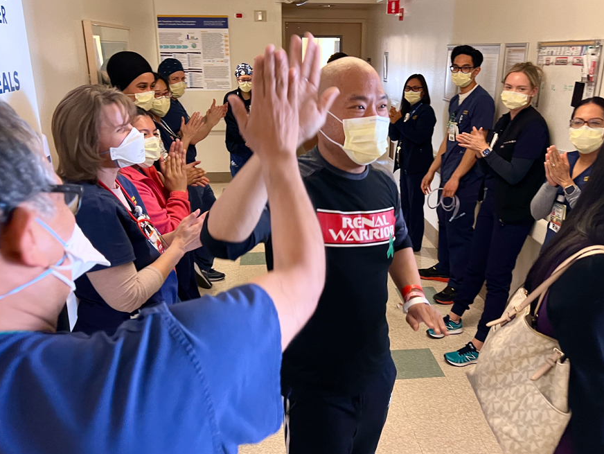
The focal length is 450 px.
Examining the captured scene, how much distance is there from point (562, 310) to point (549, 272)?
14cm

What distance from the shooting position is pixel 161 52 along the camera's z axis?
6.10m

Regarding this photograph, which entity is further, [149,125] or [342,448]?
[149,125]

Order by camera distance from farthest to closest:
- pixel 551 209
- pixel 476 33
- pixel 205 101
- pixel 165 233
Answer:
pixel 205 101 > pixel 476 33 > pixel 551 209 > pixel 165 233

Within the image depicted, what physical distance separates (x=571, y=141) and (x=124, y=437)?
2379mm

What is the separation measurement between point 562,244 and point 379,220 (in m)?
0.48

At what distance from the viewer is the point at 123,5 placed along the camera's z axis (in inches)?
163

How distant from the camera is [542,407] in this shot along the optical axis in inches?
45.4

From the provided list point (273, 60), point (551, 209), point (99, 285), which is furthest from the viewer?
point (551, 209)

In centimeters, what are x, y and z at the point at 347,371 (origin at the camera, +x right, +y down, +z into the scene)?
(13, 41, 126)

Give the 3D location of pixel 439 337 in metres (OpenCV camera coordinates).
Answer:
(0.91, 0.74, 2.97)

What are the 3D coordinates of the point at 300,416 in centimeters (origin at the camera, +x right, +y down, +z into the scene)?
(-1, 55, 128)

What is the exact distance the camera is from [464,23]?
3742 mm

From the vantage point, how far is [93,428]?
0.48 metres

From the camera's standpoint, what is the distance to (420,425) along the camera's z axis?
2211mm

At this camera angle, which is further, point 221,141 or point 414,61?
point 221,141

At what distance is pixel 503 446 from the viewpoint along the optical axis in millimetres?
1238

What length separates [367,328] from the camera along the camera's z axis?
129 centimetres

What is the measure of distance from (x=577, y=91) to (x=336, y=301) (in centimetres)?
205

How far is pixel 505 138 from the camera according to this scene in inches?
107

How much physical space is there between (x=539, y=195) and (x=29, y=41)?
2.63 metres

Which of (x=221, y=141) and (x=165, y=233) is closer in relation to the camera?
(x=165, y=233)

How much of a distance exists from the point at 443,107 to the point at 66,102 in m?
3.61
